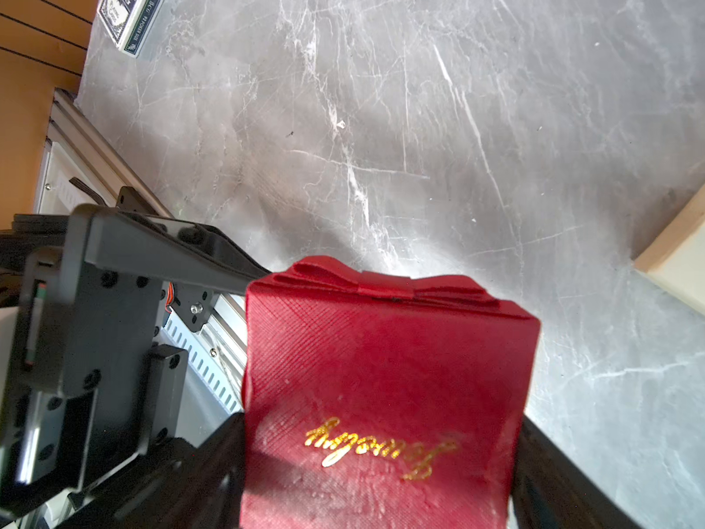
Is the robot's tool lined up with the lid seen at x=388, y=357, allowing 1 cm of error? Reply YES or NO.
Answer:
NO
